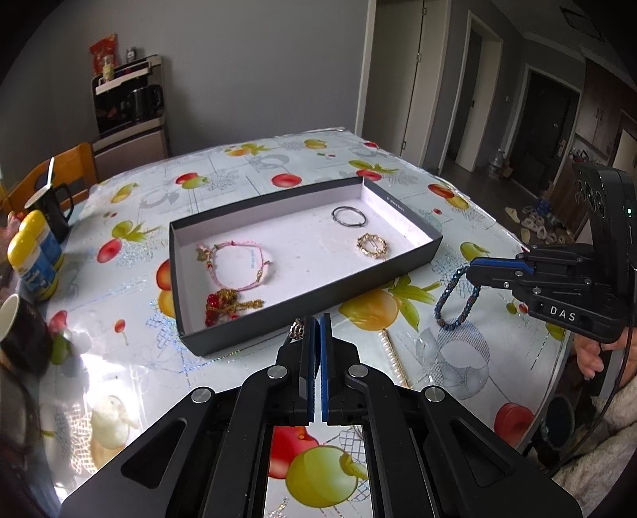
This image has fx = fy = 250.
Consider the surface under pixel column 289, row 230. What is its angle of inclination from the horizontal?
~1 deg
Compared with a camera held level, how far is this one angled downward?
~44 deg
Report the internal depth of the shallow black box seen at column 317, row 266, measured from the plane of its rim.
~1.4 inches
